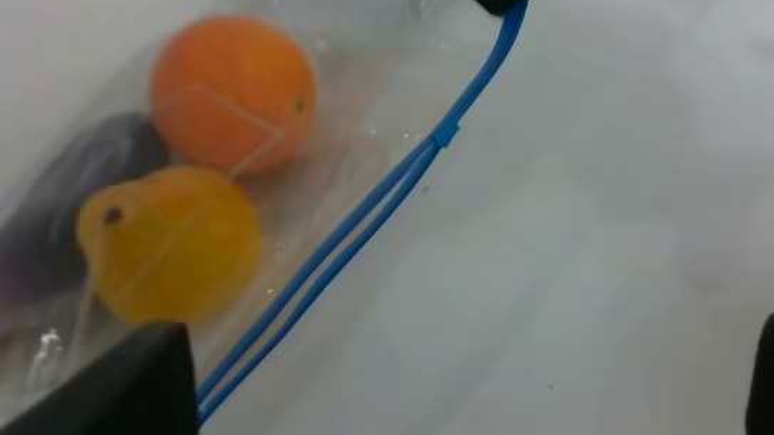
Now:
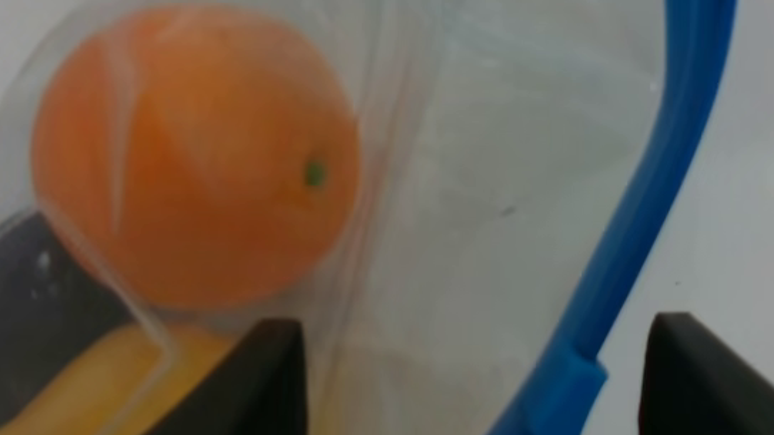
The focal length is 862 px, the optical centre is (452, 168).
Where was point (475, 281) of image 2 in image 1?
[415, 243]
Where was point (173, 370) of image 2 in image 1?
[245, 242]
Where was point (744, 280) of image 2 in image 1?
[549, 265]
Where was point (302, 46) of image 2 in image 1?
[358, 107]
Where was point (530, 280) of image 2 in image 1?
[444, 248]
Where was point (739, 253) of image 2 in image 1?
[550, 253]
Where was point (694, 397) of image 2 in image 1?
on the gripper
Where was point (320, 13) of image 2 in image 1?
[371, 95]
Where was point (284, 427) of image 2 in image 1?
on the gripper
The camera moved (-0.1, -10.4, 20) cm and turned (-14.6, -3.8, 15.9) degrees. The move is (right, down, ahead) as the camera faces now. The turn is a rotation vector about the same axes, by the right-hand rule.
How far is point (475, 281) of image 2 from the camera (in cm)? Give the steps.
In image 1: (415, 243)
Lens distortion: small
Without the rotation = (415, 243) rotated by (14.6, 3.8, -15.9) degrees = (463, 24)
Parallax in y = 24 - 281 = -257 px
Pixels from centre = 24 - 168 = -144 px
Depth = (focal length · move down - pixels from centre · move ahead) / parallax = (862 · (-10.4) - (-144) · 20) / (-257) = (-8964.8 - (-2880)) / (-257) = -6084.8 / (-257) = 23.7 cm
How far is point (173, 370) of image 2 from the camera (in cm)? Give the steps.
In image 1: (245, 242)
Lens distortion: small
Without the rotation = (245, 242) rotated by (14.6, 3.8, -15.9) degrees = (301, 70)
Parallax in y = 70 - 370 = -300 px
Pixels from centre = 70 - 168 = -98 px
Depth = (focal length · move down - pixels from centre · move ahead) / parallax = (862 · (-10.4) - (-98) · 20) / (-300) = (-8964.8 - (-1960)) / (-300) = -7004.8 / (-300) = 23.3 cm
